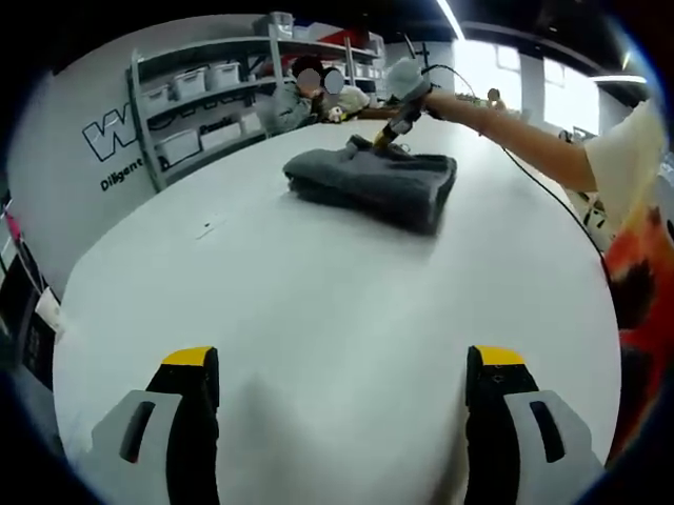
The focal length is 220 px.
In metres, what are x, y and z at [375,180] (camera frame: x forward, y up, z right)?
(0.266, 0.090, 0.042)

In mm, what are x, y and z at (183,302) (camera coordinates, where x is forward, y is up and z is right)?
(197, -55, -174)

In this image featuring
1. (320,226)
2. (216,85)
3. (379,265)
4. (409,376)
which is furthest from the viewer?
(216,85)

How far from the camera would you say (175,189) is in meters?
0.590

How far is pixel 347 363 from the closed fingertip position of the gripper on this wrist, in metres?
0.032

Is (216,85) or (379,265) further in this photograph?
(216,85)

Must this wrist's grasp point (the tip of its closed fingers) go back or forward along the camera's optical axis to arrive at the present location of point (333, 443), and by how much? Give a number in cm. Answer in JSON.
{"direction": "back", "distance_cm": 2.7}

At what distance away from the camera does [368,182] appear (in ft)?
0.884

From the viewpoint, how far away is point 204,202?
418 mm

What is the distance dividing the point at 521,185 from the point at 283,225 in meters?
0.463

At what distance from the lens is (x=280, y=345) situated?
156 millimetres

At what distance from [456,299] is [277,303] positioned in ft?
0.511

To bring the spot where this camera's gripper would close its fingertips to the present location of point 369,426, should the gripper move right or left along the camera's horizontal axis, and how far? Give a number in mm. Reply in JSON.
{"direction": "right", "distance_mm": 19}

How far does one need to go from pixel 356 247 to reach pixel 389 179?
0.321 feet

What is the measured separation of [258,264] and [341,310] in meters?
0.112

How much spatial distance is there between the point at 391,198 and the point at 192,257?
27.6cm

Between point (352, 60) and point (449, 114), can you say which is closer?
point (449, 114)

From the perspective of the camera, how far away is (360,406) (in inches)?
4.56

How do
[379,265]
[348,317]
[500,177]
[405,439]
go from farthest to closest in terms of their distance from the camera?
1. [500,177]
2. [379,265]
3. [348,317]
4. [405,439]

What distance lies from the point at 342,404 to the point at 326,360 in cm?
3.5

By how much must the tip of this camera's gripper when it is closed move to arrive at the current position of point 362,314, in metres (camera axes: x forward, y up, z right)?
(0.048, 0.002, 0.020)

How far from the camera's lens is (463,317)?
15.5 centimetres

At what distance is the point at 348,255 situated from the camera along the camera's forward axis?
0.230 m

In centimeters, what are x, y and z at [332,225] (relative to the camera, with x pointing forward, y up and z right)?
(27.6, 3.3, -1.1)

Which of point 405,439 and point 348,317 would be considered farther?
point 348,317

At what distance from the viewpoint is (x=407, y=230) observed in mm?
251

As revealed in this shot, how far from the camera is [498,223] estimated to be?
0.243 meters
